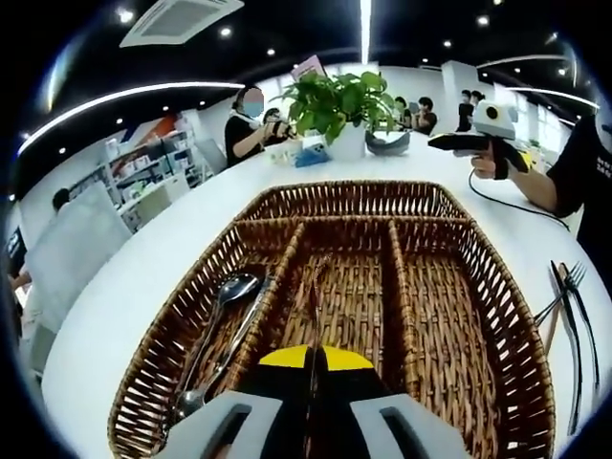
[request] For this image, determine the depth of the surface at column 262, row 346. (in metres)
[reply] Approximately 0.109 metres
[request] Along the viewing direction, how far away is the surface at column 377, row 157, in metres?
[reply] Approximately 0.591 metres
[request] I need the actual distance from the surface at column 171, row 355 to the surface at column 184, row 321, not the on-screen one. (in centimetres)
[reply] Approximately 3.2 centimetres
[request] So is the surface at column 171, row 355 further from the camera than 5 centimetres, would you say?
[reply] Yes
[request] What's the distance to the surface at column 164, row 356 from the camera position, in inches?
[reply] Approximately 4.2 inches
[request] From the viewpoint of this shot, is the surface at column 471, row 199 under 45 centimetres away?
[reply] Yes
